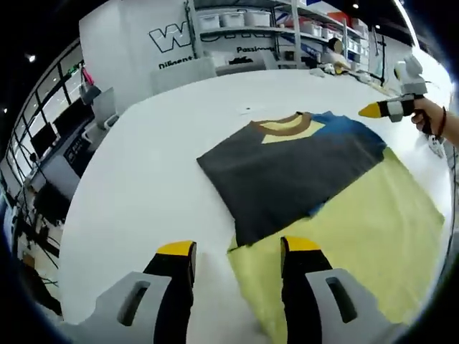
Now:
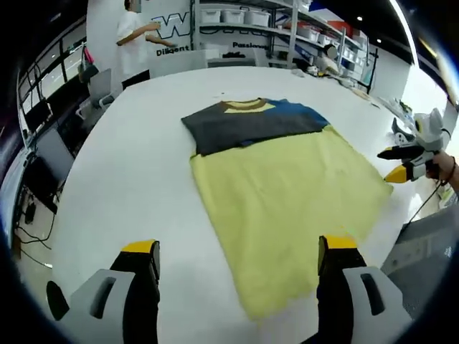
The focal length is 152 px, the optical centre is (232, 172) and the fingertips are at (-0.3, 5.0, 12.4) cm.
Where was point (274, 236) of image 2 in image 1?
out of view
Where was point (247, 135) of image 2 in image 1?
[312, 189]
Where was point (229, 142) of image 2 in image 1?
[289, 208]
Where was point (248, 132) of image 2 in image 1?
[311, 182]
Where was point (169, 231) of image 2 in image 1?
out of view
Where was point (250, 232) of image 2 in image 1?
out of view
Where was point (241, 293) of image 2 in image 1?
out of view
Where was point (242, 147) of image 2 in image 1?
[309, 217]
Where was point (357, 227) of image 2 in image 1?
out of view
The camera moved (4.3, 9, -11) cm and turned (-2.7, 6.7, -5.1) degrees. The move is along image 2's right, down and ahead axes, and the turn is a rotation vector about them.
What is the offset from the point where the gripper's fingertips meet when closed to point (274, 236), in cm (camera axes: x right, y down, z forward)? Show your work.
In image 1: out of view, so can't triangulate
Estimated depth ≈ 15.9 cm
Right of the camera ≈ 4.8 cm
Down from the camera ≈ 7.4 cm
From the fingertips = (right, down, depth) - fingertips = (4.8, 7.4, 15.9) - (-0.3, 5.0, 12.4) = (5.1, 2.4, 3.5) cm
Between the fingers? no
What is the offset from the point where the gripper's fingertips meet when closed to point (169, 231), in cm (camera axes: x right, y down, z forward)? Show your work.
In image 1: out of view, so can't triangulate
Estimated depth ≈ 16.1 cm
Right of the camera ≈ -7.6 cm
Down from the camera ≈ 7.1 cm
From the fingertips = (right, down, depth) - fingertips = (-7.6, 7.1, 16.1) - (-0.3, 5.0, 12.4) = (-7.3, 2.1, 3.7) cm
Between the fingers? no
